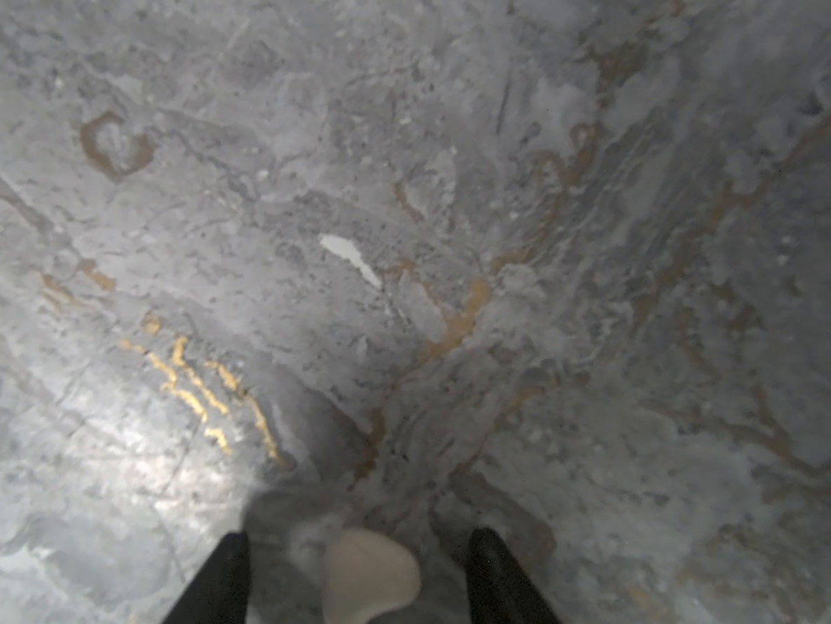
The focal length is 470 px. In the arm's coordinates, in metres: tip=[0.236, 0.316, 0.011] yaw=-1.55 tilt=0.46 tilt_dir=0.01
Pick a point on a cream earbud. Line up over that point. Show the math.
Cream earbud: at (363, 589)
Where the gripper would land: (364, 557)
Offset right in the picture ≈ 0.001 m
Offset up in the picture ≈ -0.006 m
Picture right, in the arm's axes = (cos(yaw), sin(yaw)) = (cos(-1.55), sin(-1.55)) = (0.021, -1.000)
Picture up, in the arm's axes = (-sin(yaw), cos(yaw)) = (1.000, 0.021)
Move = offset right · picture right + offset up · picture up = 0.001 · (0.021, -1.000) + (-0.006) · (1.000, 0.021) = (-0.006, -0.001) m
Goal = tip + move = (0.236, 0.316) + (-0.006, -0.001) = (0.230, 0.315) m
Length of the move = √((-0.006)² + (-0.001)²) = 0.006 m
Lined up already (within 0.02 m)? 0.006 < 0.02, so yes
